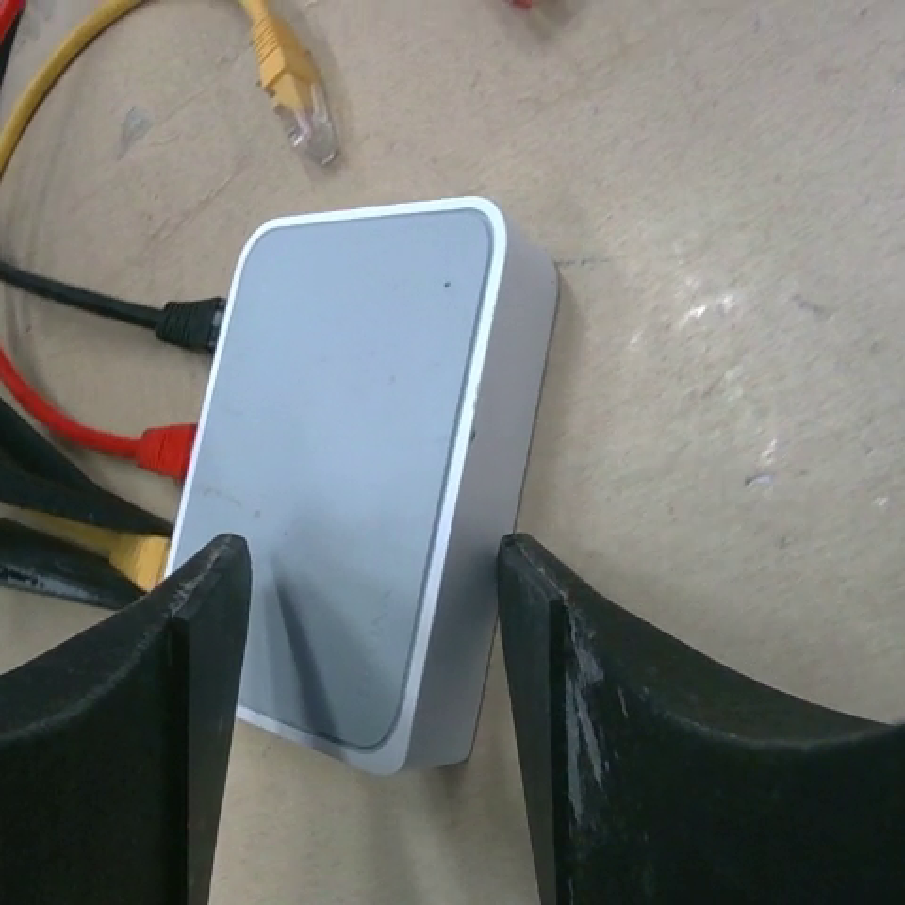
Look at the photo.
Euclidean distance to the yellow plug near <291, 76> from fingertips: 135 mm
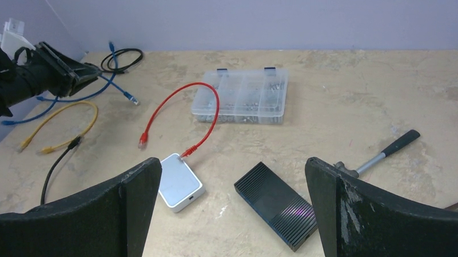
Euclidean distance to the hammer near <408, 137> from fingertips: 419 mm
